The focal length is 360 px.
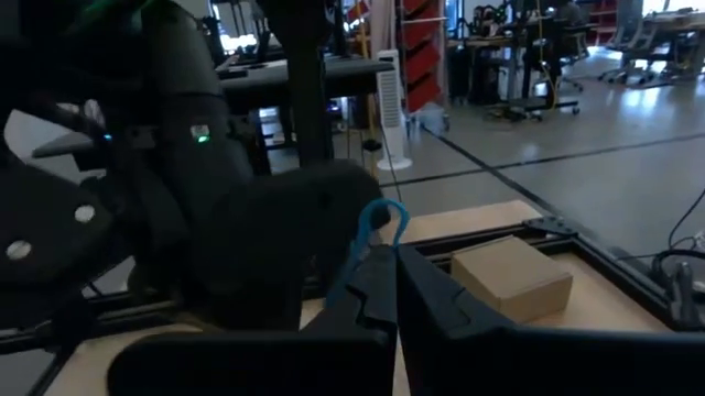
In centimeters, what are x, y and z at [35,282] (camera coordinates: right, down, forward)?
(-10.6, 2.7, 11.6)

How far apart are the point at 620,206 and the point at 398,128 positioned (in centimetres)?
176.3

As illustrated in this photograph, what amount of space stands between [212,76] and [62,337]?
494 mm

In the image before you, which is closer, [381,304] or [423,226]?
[381,304]

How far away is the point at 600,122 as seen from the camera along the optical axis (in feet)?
12.360

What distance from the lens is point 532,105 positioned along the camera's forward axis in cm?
424.1

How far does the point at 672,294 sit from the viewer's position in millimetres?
420

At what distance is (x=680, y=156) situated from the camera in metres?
2.757

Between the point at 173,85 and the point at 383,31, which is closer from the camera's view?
the point at 173,85

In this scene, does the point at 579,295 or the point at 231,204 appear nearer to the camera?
the point at 231,204

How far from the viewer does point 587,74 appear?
5087 mm

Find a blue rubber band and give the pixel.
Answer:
(375, 235)

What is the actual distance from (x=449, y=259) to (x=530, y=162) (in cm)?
283.3

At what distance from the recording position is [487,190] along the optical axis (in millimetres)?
2632

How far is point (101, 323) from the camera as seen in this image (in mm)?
493

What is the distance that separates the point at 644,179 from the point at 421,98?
2429 mm

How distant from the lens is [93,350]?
47.1cm

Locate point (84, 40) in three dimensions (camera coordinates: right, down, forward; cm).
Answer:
(-9.6, -5.6, 12.4)
